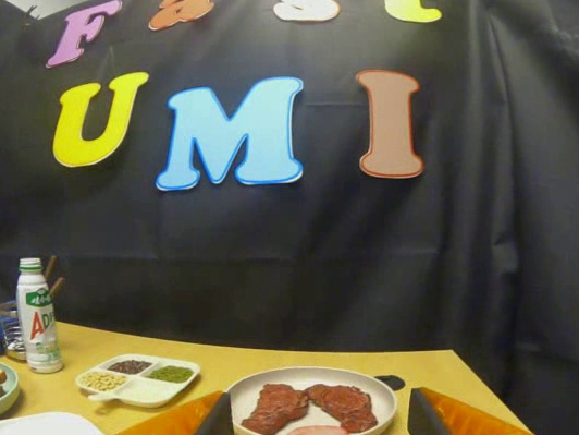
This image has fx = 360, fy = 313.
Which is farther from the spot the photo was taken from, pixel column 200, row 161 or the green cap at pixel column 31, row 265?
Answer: Pixel column 200, row 161.
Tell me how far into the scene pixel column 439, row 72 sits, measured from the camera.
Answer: Approx. 79.5 centimetres.
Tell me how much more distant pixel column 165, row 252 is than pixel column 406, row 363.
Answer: Approx. 28.3 centimetres.
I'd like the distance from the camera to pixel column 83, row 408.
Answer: Approx. 33.2 centimetres.
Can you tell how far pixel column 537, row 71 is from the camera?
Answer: Approx. 68.1 centimetres.
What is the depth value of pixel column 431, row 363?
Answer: Approx. 50.6 centimetres.
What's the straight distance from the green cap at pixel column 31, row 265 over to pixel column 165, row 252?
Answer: Approx. 37.5 centimetres.
